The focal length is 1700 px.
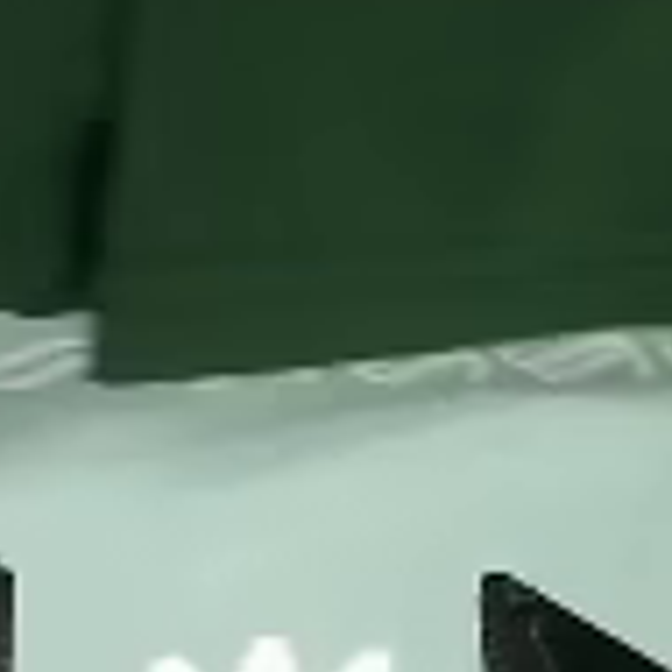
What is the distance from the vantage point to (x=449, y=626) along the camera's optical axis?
32.2 centimetres

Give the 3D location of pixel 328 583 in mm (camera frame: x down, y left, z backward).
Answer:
(46, 1, -312)

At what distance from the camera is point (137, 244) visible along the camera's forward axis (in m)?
0.288

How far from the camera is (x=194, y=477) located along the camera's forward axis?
0.983ft

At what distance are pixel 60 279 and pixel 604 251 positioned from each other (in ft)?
0.336

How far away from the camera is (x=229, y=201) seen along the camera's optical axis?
0.292 meters

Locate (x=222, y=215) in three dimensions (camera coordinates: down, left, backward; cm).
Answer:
(-2.1, 1.9, -29.2)

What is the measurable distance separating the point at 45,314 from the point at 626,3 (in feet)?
0.390

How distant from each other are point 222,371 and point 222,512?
2.6 cm

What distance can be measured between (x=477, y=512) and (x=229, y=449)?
51mm

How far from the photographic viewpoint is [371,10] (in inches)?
11.60

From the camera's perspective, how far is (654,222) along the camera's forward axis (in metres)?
0.321

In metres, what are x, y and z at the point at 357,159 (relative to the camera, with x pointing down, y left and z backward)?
(-0.031, -0.004, -0.299)

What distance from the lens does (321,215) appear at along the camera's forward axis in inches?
11.75

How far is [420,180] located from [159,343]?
0.181 ft

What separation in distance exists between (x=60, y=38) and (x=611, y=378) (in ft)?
0.402

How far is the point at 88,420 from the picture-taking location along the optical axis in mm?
291

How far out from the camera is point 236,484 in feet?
0.993
